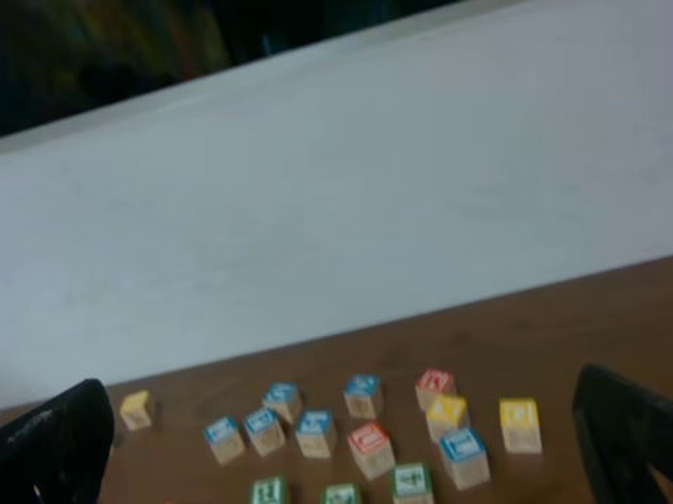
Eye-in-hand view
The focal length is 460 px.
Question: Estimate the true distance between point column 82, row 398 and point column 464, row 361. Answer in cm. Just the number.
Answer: 49.8

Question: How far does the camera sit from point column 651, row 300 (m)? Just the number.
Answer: 0.551

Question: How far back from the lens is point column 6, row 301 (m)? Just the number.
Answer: 0.641

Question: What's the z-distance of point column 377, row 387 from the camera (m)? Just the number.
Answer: 0.485

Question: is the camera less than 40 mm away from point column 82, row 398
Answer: Nope.

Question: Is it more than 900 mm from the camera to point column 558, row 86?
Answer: Nope.

